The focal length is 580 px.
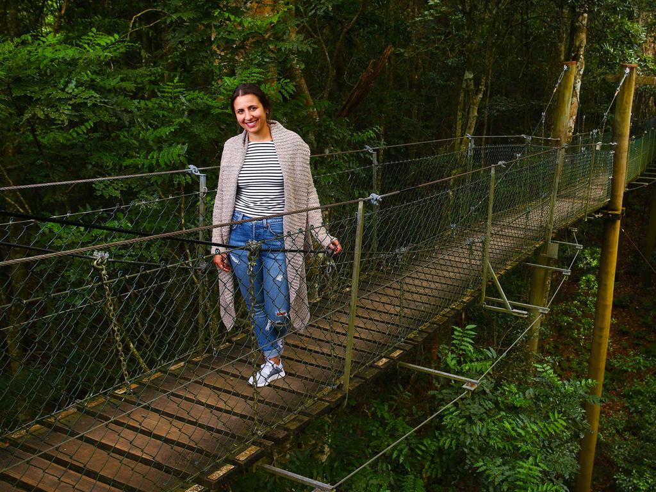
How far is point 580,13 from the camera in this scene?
718 centimetres

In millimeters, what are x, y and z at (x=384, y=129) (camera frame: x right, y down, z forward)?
(898, -1873, 9273)

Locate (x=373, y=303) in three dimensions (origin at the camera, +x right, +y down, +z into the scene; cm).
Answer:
(28, 36, 357)

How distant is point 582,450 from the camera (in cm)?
651

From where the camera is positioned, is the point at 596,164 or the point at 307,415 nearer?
the point at 307,415

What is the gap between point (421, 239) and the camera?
13.4 ft

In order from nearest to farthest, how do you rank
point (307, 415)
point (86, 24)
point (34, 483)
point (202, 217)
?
point (34, 483)
point (307, 415)
point (202, 217)
point (86, 24)

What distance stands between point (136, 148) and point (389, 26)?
4986mm

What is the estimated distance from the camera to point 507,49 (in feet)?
38.1

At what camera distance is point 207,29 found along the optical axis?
419cm

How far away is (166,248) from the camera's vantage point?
3.46 meters

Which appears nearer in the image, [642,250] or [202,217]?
[202,217]

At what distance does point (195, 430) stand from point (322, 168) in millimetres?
2730

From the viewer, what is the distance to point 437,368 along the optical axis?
249 inches

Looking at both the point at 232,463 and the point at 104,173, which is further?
the point at 104,173

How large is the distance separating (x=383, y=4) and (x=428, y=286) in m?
5.16

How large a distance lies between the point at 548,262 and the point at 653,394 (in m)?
3.56

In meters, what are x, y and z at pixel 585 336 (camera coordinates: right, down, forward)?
(4.21, 1.48, 9.45)

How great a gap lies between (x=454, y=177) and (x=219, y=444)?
6.28ft

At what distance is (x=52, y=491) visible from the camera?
6.15ft

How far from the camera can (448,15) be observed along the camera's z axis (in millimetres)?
10164

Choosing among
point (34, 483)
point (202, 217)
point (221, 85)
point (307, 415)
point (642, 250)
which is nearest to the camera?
point (34, 483)

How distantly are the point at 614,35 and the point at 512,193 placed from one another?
5882mm
